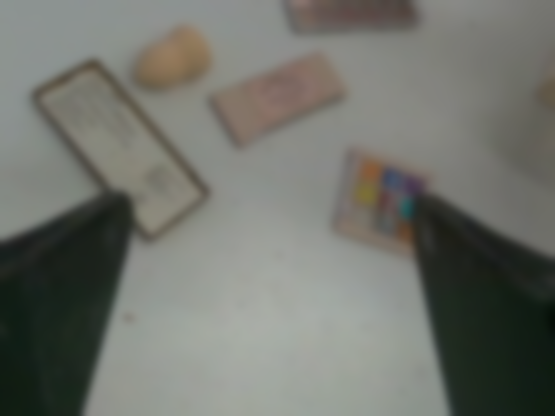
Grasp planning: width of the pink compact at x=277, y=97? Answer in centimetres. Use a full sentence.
To fit around the pink compact at x=277, y=97, the fingers should spread 4.6 centimetres.
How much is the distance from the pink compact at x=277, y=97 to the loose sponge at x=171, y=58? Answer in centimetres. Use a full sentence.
A straight line from the pink compact at x=277, y=97 to the loose sponge at x=171, y=58 would be 8.6 centimetres long.
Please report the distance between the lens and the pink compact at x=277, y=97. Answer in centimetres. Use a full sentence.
In camera coordinates, the pink compact at x=277, y=97 has a depth of 39.8 centimetres.
